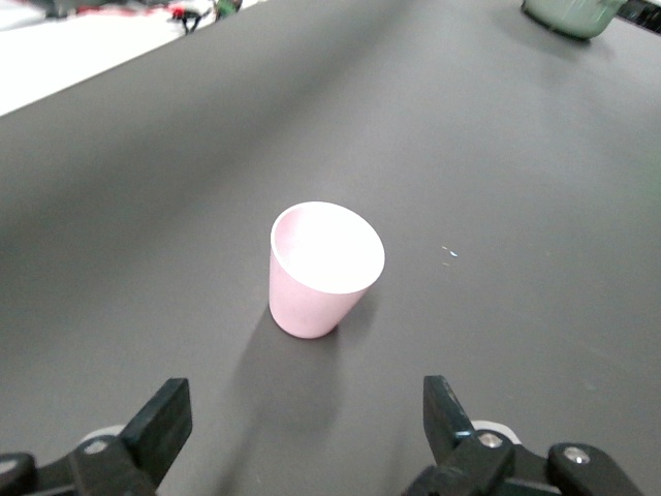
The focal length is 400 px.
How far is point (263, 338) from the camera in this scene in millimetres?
296

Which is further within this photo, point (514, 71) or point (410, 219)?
point (514, 71)

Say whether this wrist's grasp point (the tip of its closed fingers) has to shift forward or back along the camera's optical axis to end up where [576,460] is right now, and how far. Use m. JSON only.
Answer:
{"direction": "back", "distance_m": 0.070}

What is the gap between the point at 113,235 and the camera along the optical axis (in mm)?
317

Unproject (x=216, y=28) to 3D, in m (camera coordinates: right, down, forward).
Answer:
(-0.171, -0.326, 0.579)

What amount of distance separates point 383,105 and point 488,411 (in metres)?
0.420

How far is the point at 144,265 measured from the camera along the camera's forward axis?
0.308 metres

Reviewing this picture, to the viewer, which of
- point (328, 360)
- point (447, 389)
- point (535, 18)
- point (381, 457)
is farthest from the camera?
point (535, 18)

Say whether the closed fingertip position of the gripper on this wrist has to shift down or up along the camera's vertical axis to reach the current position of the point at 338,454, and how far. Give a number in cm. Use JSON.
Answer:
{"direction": "down", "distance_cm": 6.8}

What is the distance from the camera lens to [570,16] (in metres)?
1.039

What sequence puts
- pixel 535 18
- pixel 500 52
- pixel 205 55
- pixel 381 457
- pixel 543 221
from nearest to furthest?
pixel 381 457, pixel 543 221, pixel 205 55, pixel 500 52, pixel 535 18

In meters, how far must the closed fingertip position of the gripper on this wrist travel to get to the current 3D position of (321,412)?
0.118

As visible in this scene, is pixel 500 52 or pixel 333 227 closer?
pixel 333 227

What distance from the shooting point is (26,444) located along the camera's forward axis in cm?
21.9

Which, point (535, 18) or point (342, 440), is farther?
point (535, 18)

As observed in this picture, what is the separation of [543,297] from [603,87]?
0.740 m

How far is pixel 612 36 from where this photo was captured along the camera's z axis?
1221 mm

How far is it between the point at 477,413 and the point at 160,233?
0.950 ft

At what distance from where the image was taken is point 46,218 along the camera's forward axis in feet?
1.020

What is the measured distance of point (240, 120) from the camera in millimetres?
455

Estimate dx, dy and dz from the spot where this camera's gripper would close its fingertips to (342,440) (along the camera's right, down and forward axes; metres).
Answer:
(0.016, 0.062, 0.100)

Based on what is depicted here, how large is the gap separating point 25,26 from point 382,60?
19.03 inches

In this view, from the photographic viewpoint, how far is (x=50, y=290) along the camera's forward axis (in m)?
0.276

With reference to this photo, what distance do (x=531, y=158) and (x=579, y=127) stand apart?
0.207m

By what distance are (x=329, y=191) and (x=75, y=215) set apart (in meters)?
0.229

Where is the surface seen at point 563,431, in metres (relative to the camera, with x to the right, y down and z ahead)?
(0.180, 0.141, 0.312)

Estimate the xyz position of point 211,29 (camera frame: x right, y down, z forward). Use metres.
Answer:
(-0.177, -0.322, 0.573)
